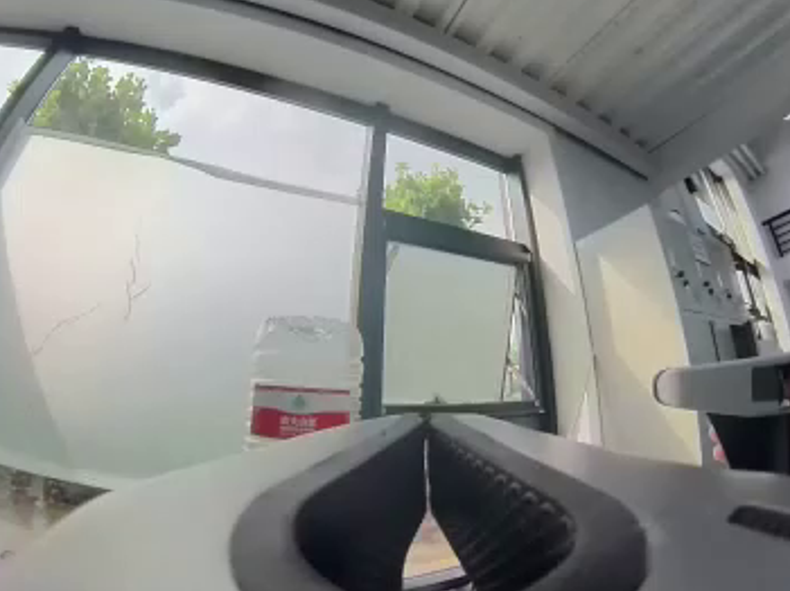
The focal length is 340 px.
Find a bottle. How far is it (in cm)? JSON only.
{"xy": [303, 380], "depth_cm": 61.0}
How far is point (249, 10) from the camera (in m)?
1.22
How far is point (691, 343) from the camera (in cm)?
102.8
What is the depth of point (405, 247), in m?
1.53
